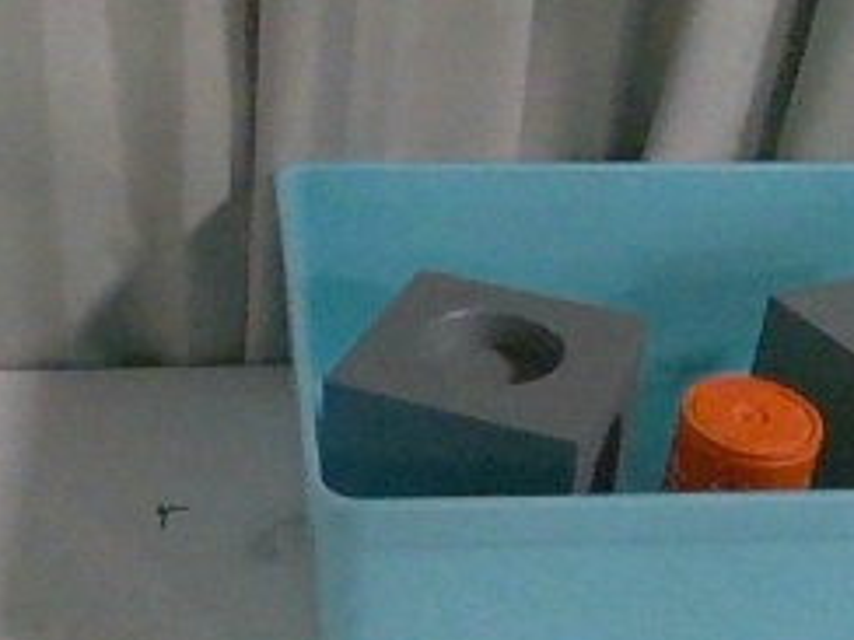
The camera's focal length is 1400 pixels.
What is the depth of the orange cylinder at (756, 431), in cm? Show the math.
Actual size ≈ 4.6 cm
Endpoints: (677, 431), (824, 431)
Apparent size = 824 - 677 = 147 px
Depth = focal length * actual size / apparent size = 1400 * 4.6 / 147 = 43.8 cm
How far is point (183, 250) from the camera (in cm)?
60.1
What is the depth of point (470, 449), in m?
0.45
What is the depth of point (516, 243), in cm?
59.0
